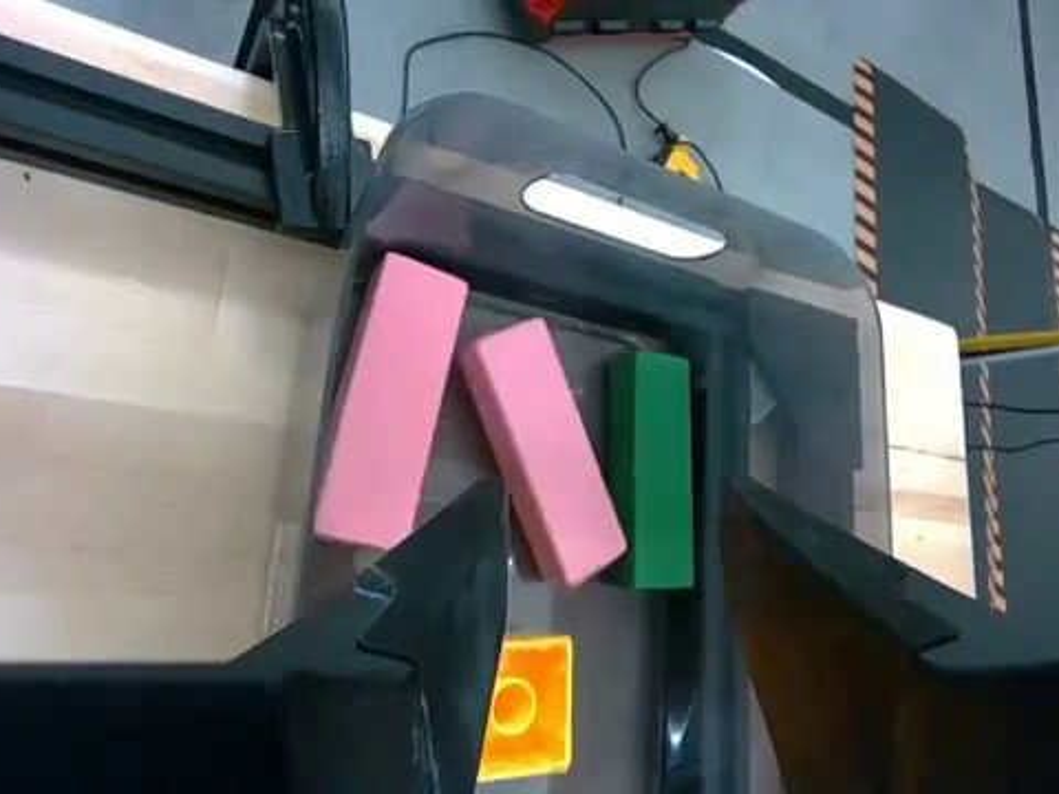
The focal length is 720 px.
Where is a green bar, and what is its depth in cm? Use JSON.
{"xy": [647, 468], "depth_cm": 22.2}
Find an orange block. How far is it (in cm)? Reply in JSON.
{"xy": [519, 704], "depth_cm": 18.4}
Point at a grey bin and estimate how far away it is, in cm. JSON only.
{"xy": [786, 331], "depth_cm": 25.4}
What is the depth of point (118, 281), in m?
0.172
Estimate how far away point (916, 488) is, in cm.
32.4
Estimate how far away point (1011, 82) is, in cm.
229.1
